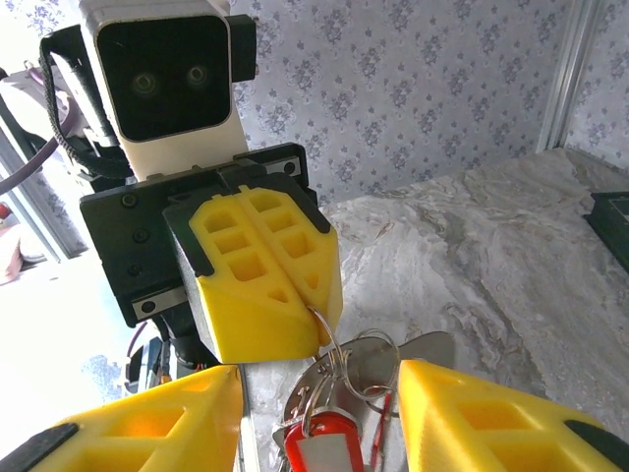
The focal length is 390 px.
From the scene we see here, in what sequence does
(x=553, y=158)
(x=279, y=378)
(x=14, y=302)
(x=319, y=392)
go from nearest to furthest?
(x=319, y=392) < (x=279, y=378) < (x=14, y=302) < (x=553, y=158)

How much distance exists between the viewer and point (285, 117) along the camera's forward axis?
66.9cm

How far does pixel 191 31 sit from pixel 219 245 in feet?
0.228

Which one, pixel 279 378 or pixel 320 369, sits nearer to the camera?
pixel 320 369

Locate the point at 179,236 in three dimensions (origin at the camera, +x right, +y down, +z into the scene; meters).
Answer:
(-0.045, 0.000, 0.127)

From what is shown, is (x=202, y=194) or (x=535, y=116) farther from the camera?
(x=535, y=116)

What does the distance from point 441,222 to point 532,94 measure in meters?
0.378

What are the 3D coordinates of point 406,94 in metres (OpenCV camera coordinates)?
(0.167, -0.261, 0.706)

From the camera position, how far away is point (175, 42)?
122 mm

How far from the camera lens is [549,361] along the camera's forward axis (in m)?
0.422

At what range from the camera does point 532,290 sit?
50.4 cm

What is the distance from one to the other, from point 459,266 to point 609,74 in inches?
19.53

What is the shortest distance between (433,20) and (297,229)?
0.659 meters

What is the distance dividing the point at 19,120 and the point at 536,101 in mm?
876

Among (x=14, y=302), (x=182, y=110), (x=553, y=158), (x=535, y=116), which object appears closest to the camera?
(x=182, y=110)

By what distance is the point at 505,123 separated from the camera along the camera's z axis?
2.627 feet

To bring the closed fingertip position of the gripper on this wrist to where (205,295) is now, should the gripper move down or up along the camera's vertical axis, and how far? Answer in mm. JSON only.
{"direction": "up", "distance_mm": 18}

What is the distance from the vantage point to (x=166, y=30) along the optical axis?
0.388 ft

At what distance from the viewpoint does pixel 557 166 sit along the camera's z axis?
735 mm

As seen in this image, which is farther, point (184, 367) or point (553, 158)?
point (553, 158)

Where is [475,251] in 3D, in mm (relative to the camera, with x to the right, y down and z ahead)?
(240, 22, 576)

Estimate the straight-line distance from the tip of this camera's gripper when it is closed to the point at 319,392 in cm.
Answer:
2.0

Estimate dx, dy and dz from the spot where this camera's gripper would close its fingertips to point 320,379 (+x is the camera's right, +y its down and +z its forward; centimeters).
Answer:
(0.0, 0.6, 1.9)

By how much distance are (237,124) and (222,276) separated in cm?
8.3

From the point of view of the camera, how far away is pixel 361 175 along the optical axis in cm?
77.7

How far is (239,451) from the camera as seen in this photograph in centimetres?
38.7

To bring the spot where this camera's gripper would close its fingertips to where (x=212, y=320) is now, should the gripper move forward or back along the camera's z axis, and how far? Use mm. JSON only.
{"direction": "forward", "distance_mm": 24}
